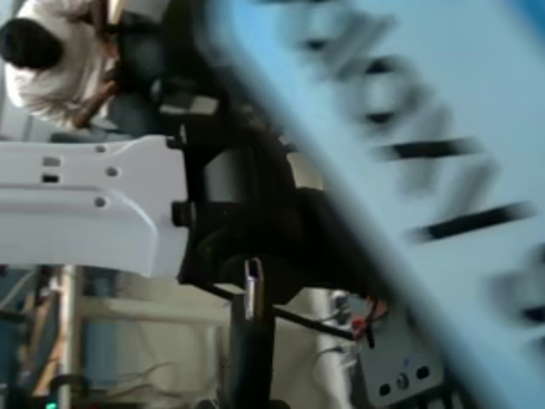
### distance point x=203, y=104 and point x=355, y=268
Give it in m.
Roughly 2.1 m

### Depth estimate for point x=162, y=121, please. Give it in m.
Roughly 2.2 m

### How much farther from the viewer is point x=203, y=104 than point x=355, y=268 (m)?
Roughly 2.0 m

